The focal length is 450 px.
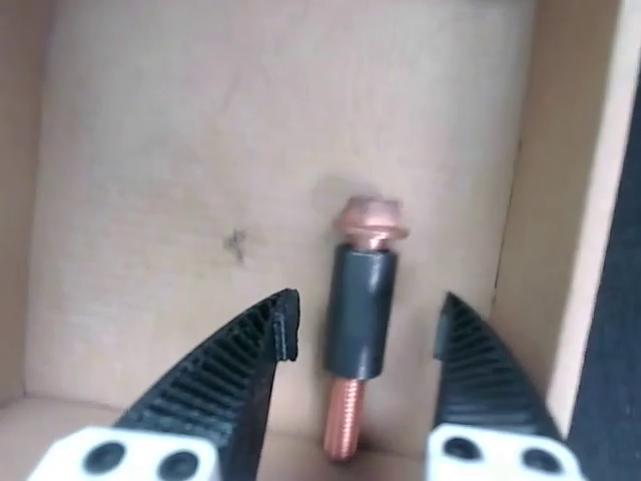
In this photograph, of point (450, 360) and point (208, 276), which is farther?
point (208, 276)

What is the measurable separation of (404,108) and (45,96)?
0.393 ft

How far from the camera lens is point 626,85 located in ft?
0.334

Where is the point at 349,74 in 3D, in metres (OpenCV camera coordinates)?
(0.010, -0.050, 0.143)

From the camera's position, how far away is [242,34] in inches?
5.71

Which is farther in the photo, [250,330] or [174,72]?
[174,72]

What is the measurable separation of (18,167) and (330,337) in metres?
0.116

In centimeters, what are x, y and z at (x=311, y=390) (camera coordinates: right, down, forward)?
(-0.1, 5.2, 15.3)

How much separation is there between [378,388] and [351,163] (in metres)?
0.074

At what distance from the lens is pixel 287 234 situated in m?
0.149

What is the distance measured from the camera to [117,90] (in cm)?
15.0

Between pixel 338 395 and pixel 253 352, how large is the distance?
4.9 cm

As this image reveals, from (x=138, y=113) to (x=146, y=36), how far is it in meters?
0.025

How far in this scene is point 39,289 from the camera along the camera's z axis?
6.25 inches

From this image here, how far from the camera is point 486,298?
14.5 cm

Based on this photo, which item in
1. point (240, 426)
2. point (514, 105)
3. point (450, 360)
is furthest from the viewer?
point (514, 105)

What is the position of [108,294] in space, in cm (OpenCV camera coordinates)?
(-7.1, 2.1, 15.6)

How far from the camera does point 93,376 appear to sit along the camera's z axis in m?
0.159

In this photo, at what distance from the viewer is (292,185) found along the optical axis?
148mm

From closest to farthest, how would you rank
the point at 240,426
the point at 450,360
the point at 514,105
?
the point at 240,426 < the point at 450,360 < the point at 514,105

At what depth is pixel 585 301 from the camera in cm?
10.6

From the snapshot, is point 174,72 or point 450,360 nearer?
point 450,360

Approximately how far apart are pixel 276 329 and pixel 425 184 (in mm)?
66
